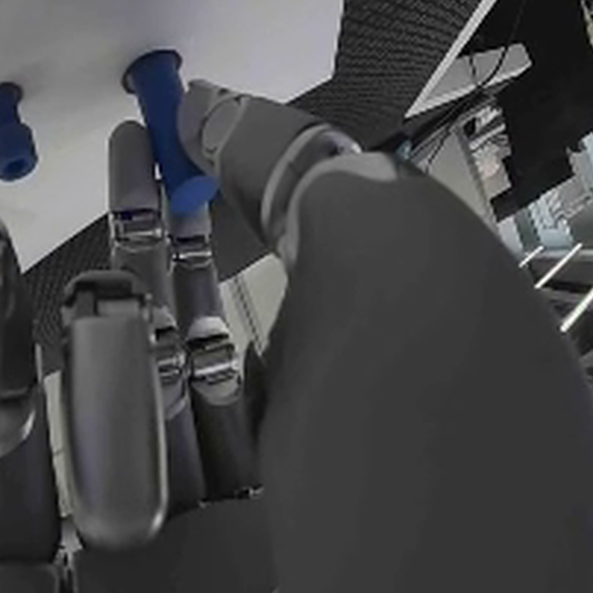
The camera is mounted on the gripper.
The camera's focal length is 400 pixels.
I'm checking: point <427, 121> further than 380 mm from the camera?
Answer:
Yep
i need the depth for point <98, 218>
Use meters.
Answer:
0.23 m.
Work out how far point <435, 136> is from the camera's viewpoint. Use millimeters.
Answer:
About 628 mm.
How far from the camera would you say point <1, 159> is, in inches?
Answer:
It's about 3 in away.
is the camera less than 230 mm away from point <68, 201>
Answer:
Yep
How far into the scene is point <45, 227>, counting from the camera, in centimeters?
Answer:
19 cm.
